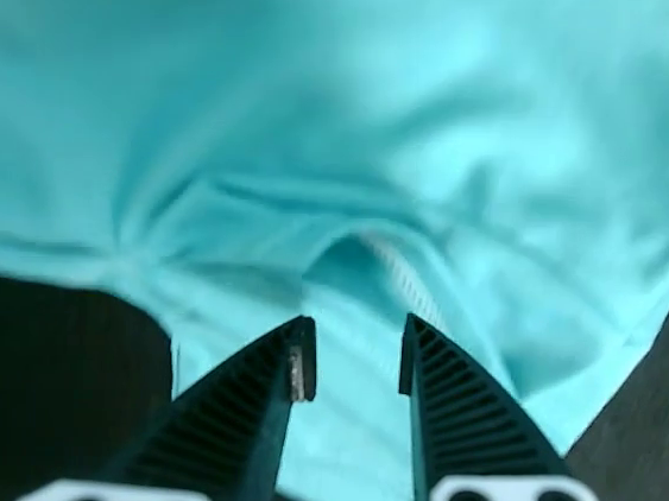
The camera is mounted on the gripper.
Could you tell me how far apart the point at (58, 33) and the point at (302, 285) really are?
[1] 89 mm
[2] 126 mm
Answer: [1] 89 mm
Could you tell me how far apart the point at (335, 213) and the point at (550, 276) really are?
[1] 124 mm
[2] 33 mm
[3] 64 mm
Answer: [3] 64 mm
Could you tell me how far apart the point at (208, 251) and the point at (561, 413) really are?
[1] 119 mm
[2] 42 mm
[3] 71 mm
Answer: [1] 119 mm
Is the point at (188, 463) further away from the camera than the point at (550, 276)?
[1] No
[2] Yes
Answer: [1] No
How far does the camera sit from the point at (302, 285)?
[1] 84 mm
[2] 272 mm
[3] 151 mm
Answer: [3] 151 mm
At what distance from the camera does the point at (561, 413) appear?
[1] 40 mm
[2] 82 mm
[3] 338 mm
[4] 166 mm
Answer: [4] 166 mm
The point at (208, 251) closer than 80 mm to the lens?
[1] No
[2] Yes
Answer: [1] No
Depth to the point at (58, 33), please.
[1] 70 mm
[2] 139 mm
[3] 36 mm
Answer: [2] 139 mm
